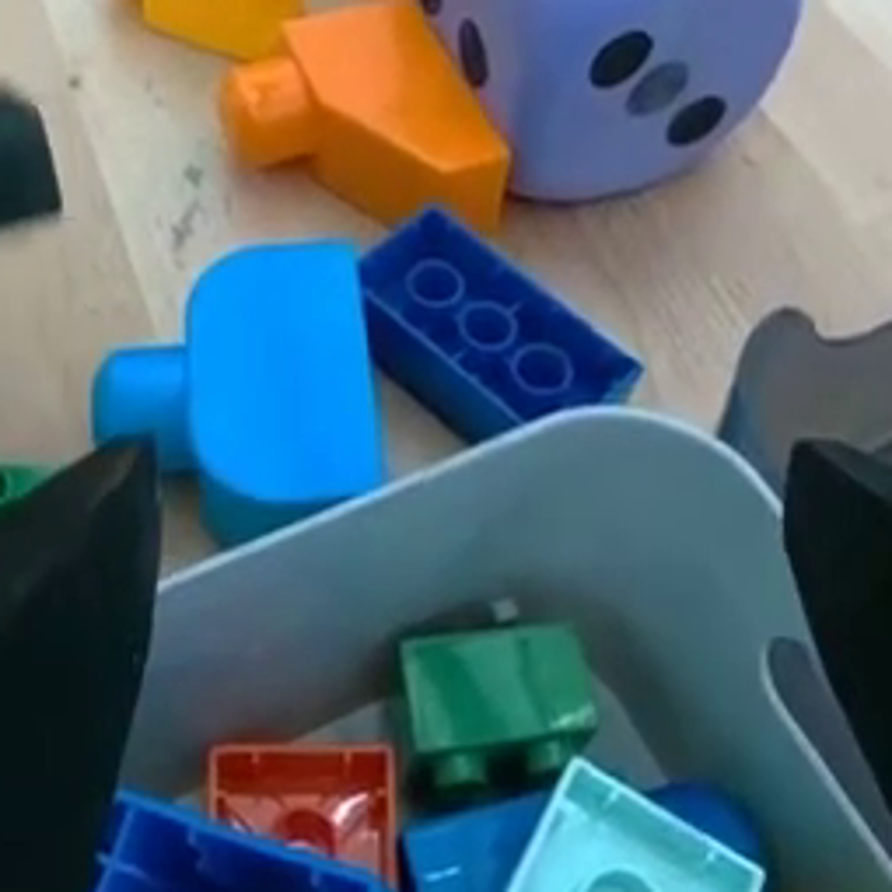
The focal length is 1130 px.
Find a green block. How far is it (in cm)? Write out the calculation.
Pixel: (501, 718)
Edge pixels: (407, 722), (591, 701)
Span in the image = sqrt((591 - 407)^2 + (722 - 701)^2) = 185 px
Physical span ≈ 3.2 cm
Distance from the camera = focal length * physical span / span in the image = 1130 * 3.2 / 185 = 19.5 cm
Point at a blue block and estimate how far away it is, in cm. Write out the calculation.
Pixel: (480, 341)
Edge pixels: (430, 407), (534, 279)
Span in the image = sqrt((534 - 430)^2 + (407 - 279)^2) = 165 px
Physical span ≈ 3.7 cm
Distance from the camera = focal length * physical span / span in the image = 1130 * 3.7 / 165 = 25.3 cm
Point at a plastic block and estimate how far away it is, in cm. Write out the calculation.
Pixel: (355, 106)
Edge pixels: (277, 60), (508, 160)
Span in the image = sqrt((508 - 277)^2 + (160 - 60)^2) = 252 px
Physical span ≈ 6.4 cm
Distance from the camera = focal length * physical span / span in the image = 1130 * 6.4 / 252 = 28.7 cm
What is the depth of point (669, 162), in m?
0.296
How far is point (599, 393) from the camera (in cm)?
24.9
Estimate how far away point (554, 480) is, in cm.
17.4
